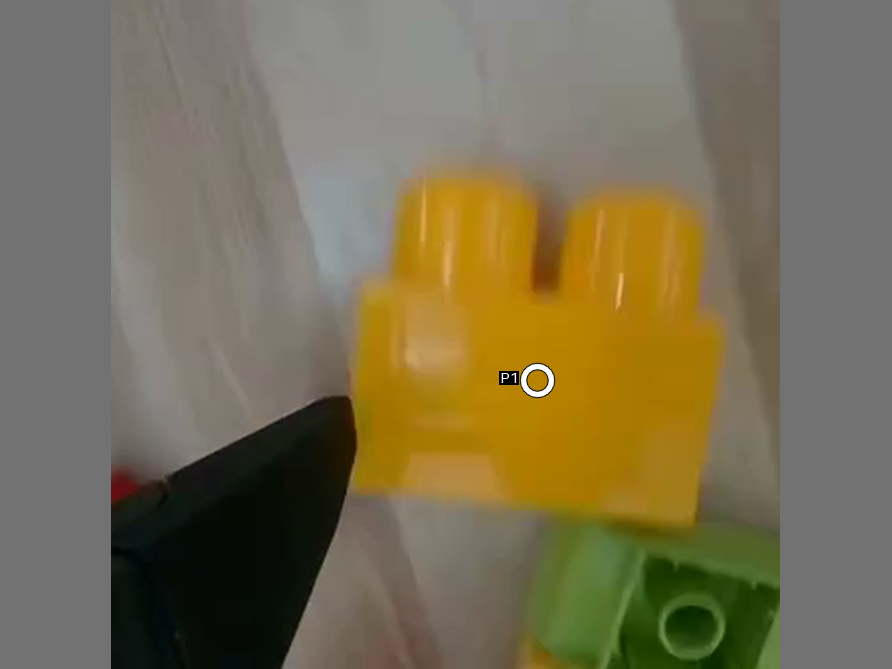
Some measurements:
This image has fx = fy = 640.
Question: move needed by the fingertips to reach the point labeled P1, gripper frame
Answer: left: 1.1 cm, up: 0.8 cm and forward: 0.2 cm

